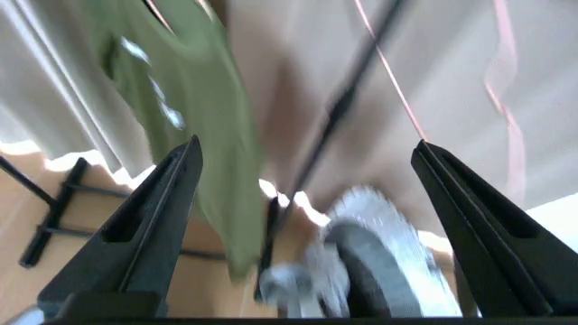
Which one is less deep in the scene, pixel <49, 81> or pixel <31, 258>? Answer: pixel <49, 81>
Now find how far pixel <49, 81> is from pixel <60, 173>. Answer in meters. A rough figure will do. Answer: 0.52
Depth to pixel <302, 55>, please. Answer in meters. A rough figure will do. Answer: 0.58
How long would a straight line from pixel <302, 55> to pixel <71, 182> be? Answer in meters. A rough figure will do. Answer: 0.95
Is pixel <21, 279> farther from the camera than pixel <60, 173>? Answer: No.
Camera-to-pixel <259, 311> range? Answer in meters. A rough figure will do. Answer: 0.97
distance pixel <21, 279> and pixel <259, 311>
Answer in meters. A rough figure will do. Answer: 0.74
